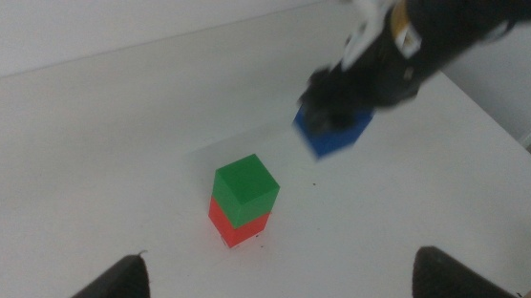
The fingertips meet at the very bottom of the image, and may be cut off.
In the pointing direction, the distance still to close between the jaws and the small matte dark-blue cube near (329, 141) is 267 mm.
The lateral move that lines the hand up with the green cube near (245, 186) is 24 mm to the left.
The along-axis distance from the fingertips to the green cube near (245, 186) works out to 308 mm.
In this image, the small matte dark-blue cube near (329, 141) sits on the gripper's right.
